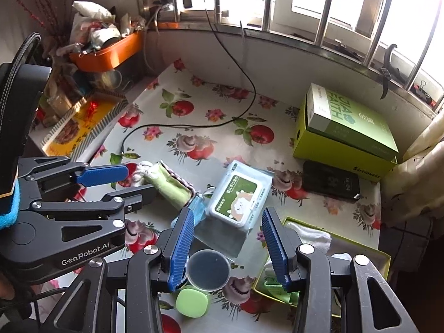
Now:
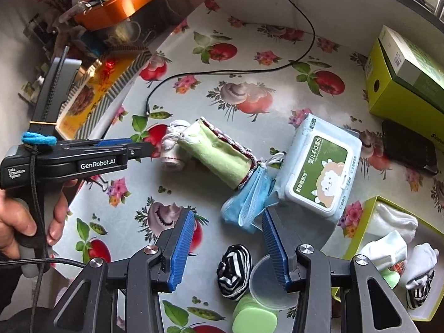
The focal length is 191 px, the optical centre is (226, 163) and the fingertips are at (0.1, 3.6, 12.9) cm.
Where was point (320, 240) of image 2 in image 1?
[237, 245]
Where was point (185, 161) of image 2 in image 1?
[147, 190]
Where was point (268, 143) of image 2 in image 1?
[206, 181]
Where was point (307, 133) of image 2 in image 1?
[229, 173]
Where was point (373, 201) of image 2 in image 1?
[284, 220]
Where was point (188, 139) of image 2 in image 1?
[150, 175]
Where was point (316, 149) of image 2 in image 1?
[233, 184]
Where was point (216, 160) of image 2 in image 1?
[168, 190]
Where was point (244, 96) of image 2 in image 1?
[193, 146]
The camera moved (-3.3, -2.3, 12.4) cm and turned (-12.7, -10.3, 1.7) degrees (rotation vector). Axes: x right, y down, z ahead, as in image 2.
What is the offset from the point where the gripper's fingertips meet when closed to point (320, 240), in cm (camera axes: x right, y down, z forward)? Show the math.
In image 1: (237, 245)
Lens distortion: too large to triangulate
Depth by eye ~ 19.5 cm
Right of the camera ~ 11.2 cm
Down from the camera ~ 9.2 cm
Offset = (right, down, depth) - fingertips = (11.2, 9.2, 19.5) - (0.1, 3.6, 12.9) = (11.1, 5.6, 6.6) cm
Would closing now pinch that exact spot? no
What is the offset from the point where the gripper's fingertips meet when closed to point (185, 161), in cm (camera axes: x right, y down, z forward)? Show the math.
In image 1: (147, 190)
Lens distortion: too large to triangulate
Depth by eye ~ 28.8 cm
Right of the camera = (x - centre x) * depth / focal length = (185 - 226) * 28.8 / 191 = -6.2 cm
Down from the camera = (y - centre y) * depth / focal length = (161 - 163) * 28.8 / 191 = -0.3 cm
Offset = (right, down, depth) - fingertips = (-6.2, -0.3, 28.8) - (0.1, 3.6, 12.9) = (-6.3, -3.9, 15.9) cm
Would closing now pinch that exact spot? no
